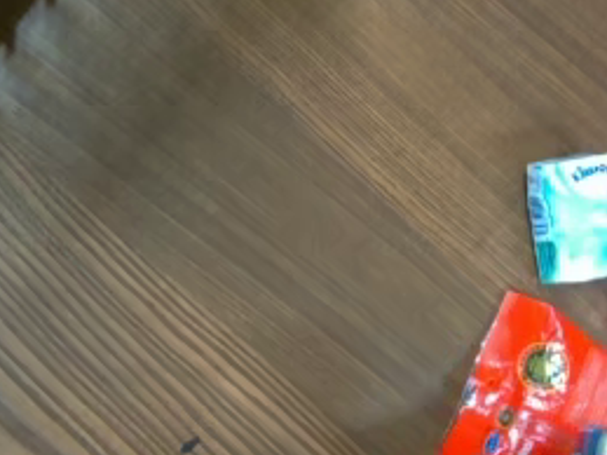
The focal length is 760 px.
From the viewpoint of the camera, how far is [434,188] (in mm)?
469

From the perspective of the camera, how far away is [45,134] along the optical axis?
41.5cm

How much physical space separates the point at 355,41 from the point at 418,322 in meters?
0.172

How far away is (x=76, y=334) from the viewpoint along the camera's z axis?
1.377 ft

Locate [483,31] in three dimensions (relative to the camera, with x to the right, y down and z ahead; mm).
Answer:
(107, -118, 475)

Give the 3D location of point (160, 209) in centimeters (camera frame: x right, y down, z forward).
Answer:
(-8.3, -1.0, 43.0)

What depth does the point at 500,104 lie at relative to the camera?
18.81 inches

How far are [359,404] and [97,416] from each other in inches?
6.07

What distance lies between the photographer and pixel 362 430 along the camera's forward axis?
0.459 meters

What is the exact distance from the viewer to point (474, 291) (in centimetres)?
47.5

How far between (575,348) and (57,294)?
0.315 m

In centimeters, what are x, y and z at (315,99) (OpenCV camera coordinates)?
(0.5, -7.5, 45.1)

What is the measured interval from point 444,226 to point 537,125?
0.086 m

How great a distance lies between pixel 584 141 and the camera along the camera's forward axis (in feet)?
1.610

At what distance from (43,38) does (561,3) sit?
0.313m

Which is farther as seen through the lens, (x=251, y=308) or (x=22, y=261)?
(x=251, y=308)

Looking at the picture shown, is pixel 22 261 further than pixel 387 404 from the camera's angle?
No

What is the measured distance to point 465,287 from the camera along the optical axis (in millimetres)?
473

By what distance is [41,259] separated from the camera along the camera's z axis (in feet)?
1.361

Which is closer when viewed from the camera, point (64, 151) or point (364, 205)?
point (64, 151)

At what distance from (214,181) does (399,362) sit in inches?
6.08
